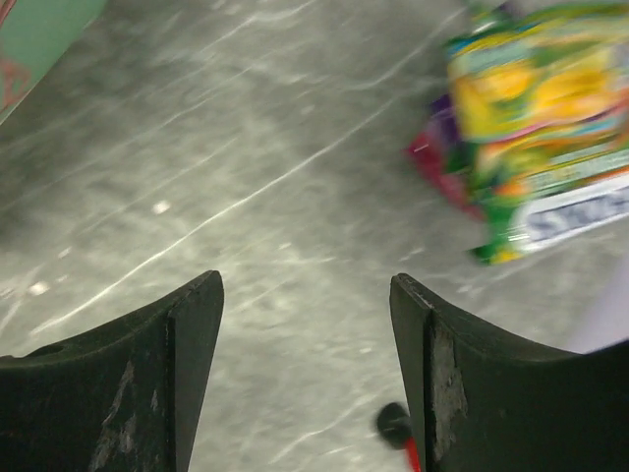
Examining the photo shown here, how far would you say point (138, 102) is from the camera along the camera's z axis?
0.839 ft

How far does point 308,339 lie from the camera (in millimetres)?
340

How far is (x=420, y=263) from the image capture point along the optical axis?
370 millimetres

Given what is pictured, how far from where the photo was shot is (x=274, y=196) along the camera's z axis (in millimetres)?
304

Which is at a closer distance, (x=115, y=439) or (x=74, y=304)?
(x=115, y=439)

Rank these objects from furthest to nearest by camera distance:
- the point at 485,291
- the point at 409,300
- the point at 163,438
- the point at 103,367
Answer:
1. the point at 485,291
2. the point at 409,300
3. the point at 163,438
4. the point at 103,367

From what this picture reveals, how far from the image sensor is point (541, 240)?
25.0 cm

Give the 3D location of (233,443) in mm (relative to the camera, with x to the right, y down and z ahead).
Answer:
(-77, 183, 333)

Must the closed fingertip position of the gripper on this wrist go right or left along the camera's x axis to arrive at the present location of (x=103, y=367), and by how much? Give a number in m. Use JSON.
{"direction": "left", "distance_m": 0.033}

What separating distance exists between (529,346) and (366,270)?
27.2 centimetres

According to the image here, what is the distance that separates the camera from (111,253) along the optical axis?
26.8cm

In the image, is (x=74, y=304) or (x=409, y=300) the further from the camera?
(x=74, y=304)

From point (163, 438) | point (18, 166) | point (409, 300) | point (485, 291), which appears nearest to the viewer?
point (163, 438)

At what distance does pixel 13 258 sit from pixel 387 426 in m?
0.343

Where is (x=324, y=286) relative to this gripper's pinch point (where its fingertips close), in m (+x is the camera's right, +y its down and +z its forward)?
(0.006, 0.029, 0.186)

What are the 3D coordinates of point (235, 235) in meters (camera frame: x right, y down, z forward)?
(-0.067, 0.002, 0.298)

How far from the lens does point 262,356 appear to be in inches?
12.88

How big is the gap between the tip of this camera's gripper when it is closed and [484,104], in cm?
16.4

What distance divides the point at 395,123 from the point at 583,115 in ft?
0.453

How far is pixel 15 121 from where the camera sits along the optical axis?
0.765ft

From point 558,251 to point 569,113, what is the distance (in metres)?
0.258

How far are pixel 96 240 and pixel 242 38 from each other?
17.3cm

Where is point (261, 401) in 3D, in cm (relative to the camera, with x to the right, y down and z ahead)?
(-5.2, 14.7, 33.5)

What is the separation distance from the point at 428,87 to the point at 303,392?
29.3cm

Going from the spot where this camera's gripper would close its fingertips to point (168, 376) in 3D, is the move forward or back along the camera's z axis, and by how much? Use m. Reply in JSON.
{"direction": "back", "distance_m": 0.058}

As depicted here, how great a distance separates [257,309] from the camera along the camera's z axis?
31.7cm
